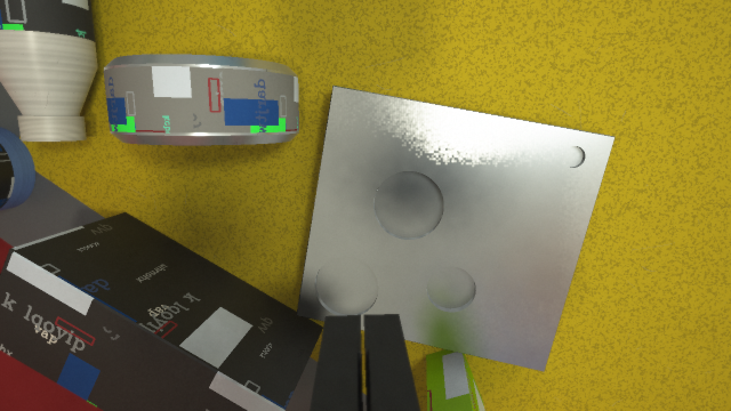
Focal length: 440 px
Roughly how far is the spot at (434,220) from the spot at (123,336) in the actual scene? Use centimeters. 16
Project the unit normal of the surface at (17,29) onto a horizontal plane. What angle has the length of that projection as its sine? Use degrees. 20
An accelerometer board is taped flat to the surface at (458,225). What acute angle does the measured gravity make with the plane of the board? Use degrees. 90
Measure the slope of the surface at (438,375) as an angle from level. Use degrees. 90
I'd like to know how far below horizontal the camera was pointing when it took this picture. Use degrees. 77
